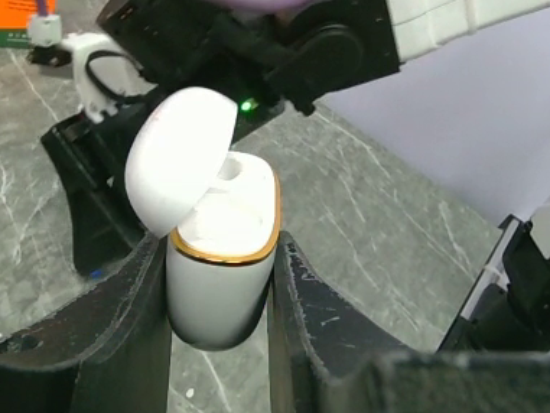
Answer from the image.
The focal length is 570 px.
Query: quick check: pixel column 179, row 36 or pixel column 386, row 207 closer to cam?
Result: Pixel column 179, row 36
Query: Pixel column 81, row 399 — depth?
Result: About 58 mm
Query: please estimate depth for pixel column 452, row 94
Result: About 795 mm
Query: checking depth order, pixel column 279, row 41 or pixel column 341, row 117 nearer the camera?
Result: Pixel column 279, row 41
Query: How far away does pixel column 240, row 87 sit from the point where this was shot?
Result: About 341 mm
